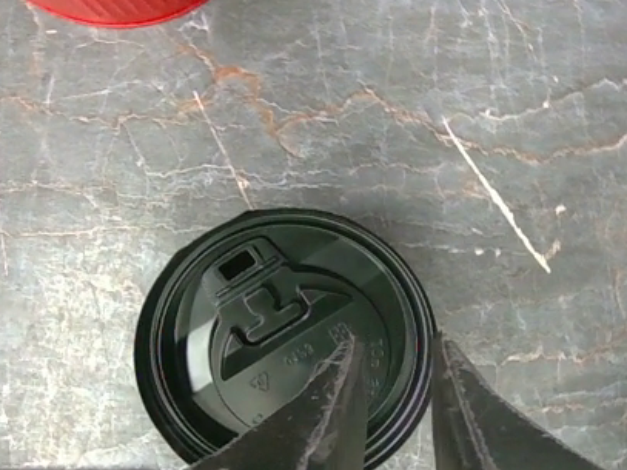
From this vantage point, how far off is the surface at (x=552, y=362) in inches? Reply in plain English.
Maybe 9.5 in.
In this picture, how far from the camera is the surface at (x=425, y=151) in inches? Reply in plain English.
I'd say 9.6 in.
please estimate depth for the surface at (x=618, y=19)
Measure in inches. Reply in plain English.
About 9.5 in from the camera.
